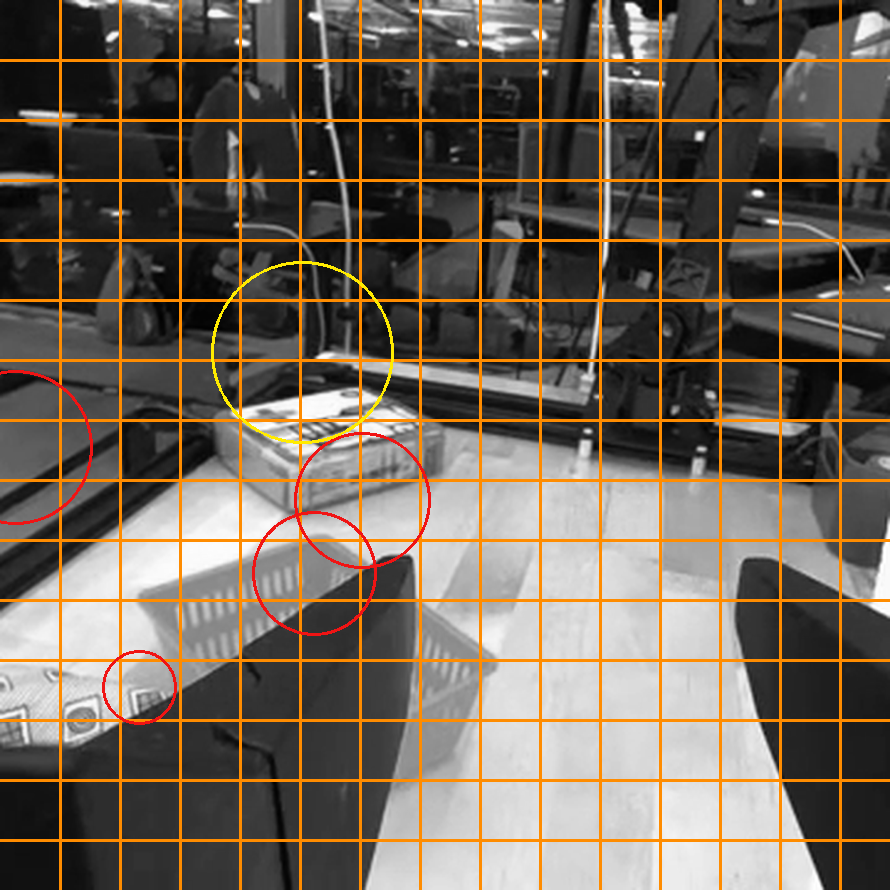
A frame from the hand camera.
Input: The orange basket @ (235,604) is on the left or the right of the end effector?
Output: The side of the gripper that the orange basket @ (235,604) is on is the left.
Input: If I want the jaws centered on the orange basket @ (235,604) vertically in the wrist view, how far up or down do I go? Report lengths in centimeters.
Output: Relative to where the jaws point in the wrist view, the orange basket @ (235,604) is 18.8 centimeters down.
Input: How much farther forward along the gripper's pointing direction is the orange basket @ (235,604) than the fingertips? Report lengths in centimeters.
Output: In the gripper's forward direction, the gap from the tips to the orange basket @ (235,604) measures 31.6 centimeters.
